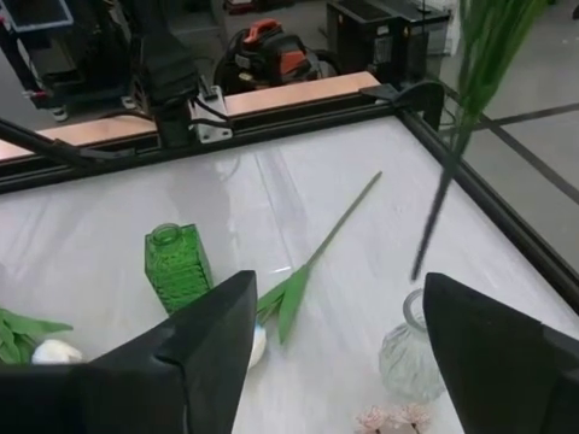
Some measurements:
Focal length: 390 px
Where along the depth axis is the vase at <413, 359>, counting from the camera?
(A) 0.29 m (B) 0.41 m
(A) 0.29 m

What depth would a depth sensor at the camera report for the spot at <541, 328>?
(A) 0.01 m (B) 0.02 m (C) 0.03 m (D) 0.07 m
(D) 0.07 m

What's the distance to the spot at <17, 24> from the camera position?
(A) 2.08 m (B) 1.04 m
(A) 2.08 m

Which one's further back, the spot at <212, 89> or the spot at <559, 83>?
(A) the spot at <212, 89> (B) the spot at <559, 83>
(B) the spot at <559, 83>

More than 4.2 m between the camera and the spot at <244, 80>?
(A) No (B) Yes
(A) No

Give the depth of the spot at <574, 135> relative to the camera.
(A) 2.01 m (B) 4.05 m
(A) 2.01 m

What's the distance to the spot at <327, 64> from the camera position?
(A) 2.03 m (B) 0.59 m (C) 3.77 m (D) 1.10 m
(A) 2.03 m

